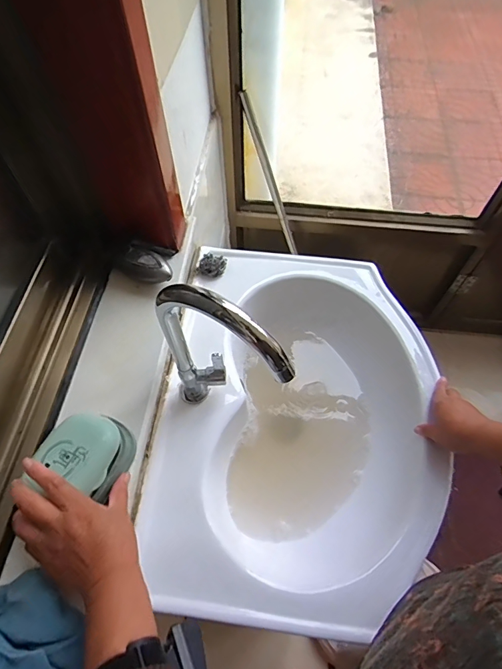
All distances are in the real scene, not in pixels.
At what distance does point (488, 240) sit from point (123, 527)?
1179 millimetres

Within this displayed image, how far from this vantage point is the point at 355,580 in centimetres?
53.2

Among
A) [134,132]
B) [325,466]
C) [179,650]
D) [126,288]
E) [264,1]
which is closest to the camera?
[179,650]

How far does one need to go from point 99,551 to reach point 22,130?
1.615 ft

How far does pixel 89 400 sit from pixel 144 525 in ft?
0.610

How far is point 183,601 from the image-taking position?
515 mm

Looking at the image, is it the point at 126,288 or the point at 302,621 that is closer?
the point at 302,621

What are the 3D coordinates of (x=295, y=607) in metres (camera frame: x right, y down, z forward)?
(0.057, 0.349, 0.517)

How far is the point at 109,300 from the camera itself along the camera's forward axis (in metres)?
0.634

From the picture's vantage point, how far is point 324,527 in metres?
0.645

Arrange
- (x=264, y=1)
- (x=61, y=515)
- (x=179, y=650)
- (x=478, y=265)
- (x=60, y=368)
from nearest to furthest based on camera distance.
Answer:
(x=179, y=650) → (x=61, y=515) → (x=60, y=368) → (x=264, y=1) → (x=478, y=265)

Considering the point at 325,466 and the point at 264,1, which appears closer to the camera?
the point at 325,466

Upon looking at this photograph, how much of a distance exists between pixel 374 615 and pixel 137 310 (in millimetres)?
524

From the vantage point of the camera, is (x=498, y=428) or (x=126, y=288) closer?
(x=498, y=428)

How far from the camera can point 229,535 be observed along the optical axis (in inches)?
23.43

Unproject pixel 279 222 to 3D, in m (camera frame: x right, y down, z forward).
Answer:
(0.077, -0.305, 1.104)

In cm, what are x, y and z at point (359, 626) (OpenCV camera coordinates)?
(13.5, 36.2, 50.2)

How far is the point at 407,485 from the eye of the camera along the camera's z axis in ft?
2.063

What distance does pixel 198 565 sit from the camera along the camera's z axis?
0.536 m

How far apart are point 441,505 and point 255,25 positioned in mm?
1179

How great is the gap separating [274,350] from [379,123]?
2.532 m

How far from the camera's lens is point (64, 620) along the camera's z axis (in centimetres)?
40.9

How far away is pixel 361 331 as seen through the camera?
30.37 inches
